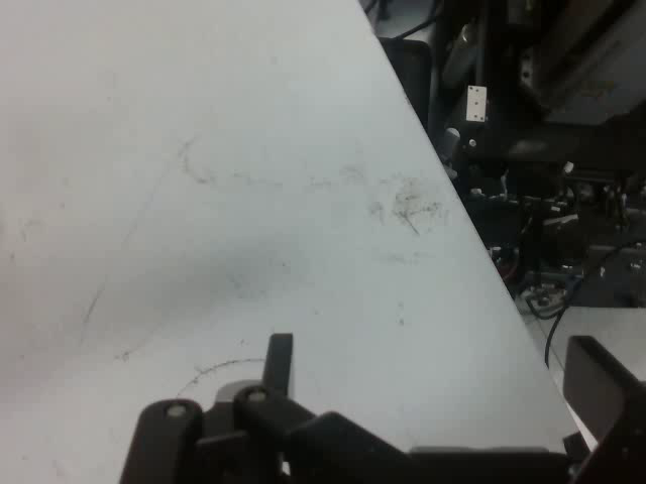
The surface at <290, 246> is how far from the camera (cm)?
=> 38.4
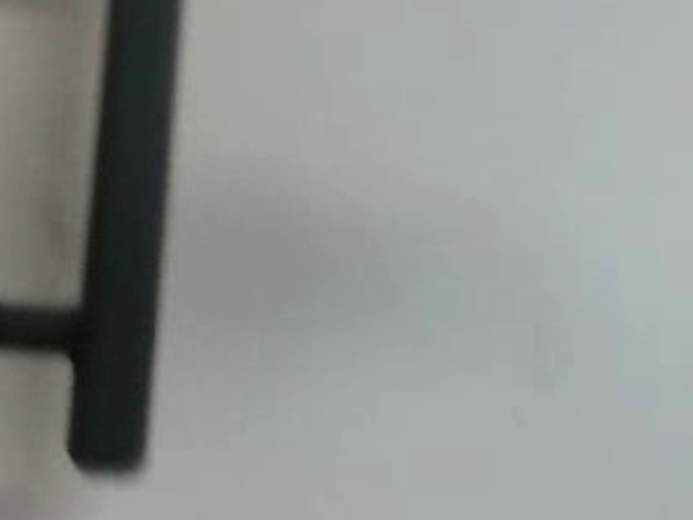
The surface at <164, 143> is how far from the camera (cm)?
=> 31.4
